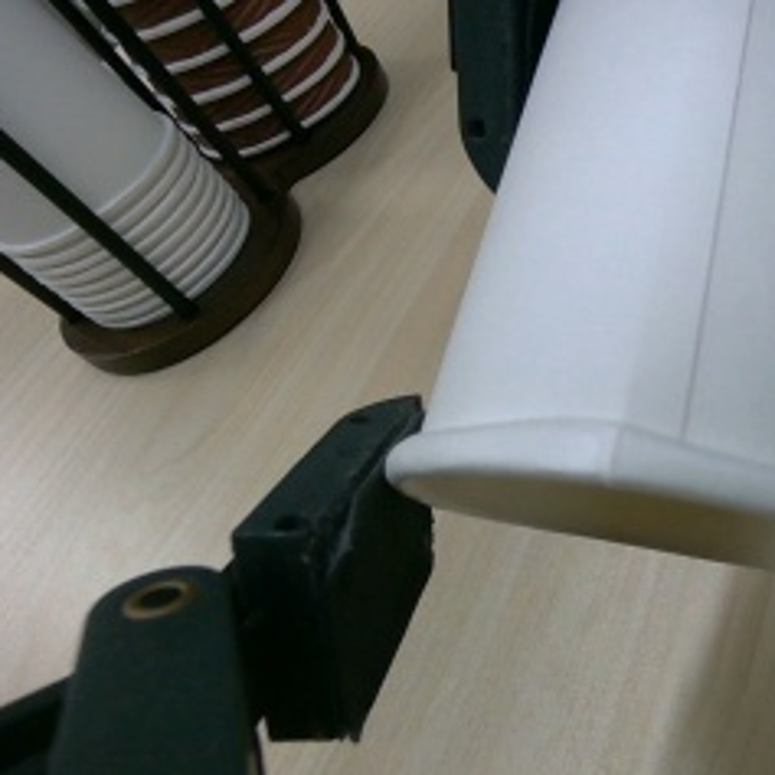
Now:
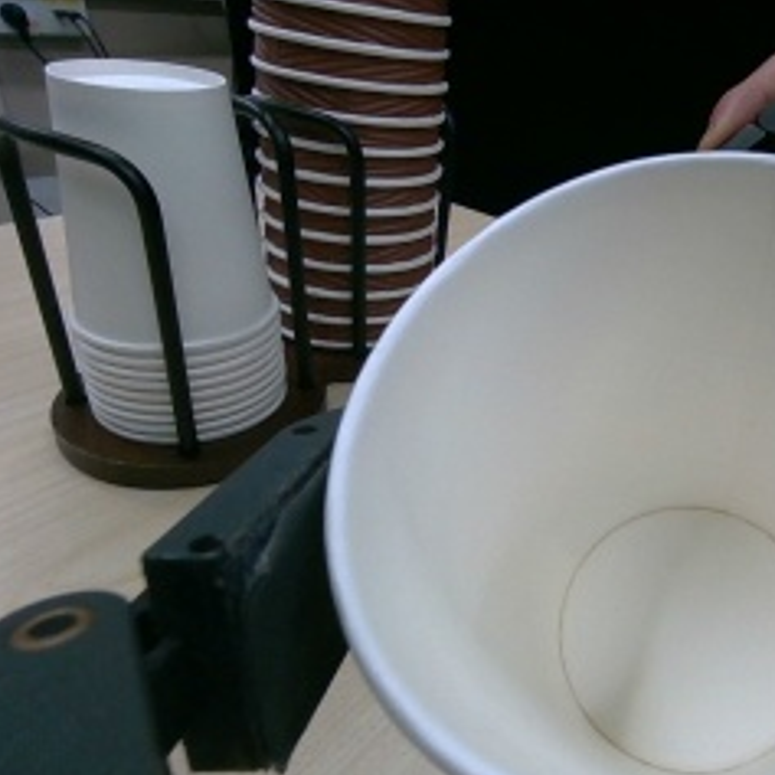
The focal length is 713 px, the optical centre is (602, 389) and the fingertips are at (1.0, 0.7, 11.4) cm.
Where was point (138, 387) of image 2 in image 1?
[97, 275]
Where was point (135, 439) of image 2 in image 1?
[139, 324]
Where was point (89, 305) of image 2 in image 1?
out of view
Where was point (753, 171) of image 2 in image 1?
out of view
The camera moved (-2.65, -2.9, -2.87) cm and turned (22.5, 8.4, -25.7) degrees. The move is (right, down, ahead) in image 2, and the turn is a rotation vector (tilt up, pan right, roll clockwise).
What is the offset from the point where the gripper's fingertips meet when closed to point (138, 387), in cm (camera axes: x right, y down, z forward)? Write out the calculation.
Same point in image 1: (97, 275)
Lens distortion: small
Corrected for the turn = (97, 275) rotated by (-22.5, -8.4, 25.7) degrees = (3, 303)
Parallax in x = 3 - 138 = -135 px
Pixels from centre = 3 - 602 = -599 px
Depth = (focal length * move right - pixels from centre * move ahead) / parallax = (713 * (-2.65) - (-599) * (-2.87)) / (-135) = (-1889.45 - 1719.13) / (-135) = -3608.58 / (-135) = 26.7 cm
Right of the camera = (x - centre x) * depth / focal length = (138 - 602) * 26.7 / 713 = -17.4 cm
Down from the camera = (y - centre y) * depth / focal length = (387 - 389) * 26.7 / 713 = -0.1 cm
Offset = (right, down, depth) - fingertips = (-17.4, -0.1, 26.7) - (1.0, 0.7, 11.4) = (-18.4, -0.8, 15.3) cm
Would closing now pinch that exact spot? no
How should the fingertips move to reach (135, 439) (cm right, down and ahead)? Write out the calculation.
Same point in image 1: (139, 324)
Lens distortion: small
Corrected for the turn = (139, 324) rotated by (-22.5, -8.4, 25.7) degrees = (6, 365)
Parallax in x = 6 - 135 = -129 px
Pixels from centre = 6 - 602 = -596 px
Depth = (focal length * move right - pixels from centre * move ahead) / parallax = (713 * (-2.65) - (-596) * (-2.87)) / (-129) = (-1889.45 - 1710.52) / (-129) = -3599.97 / (-129) = 27.9 cm
Right of the camera: about -18.5 cm
Down from the camera: about 2.0 cm
Offset = (right, down, depth) - fingertips = (-18.5, 2.0, 27.9) - (1.0, 0.7, 11.4) = (-19.5, 1.3, 16.5) cm
Would closing now pinch that exact spot? no
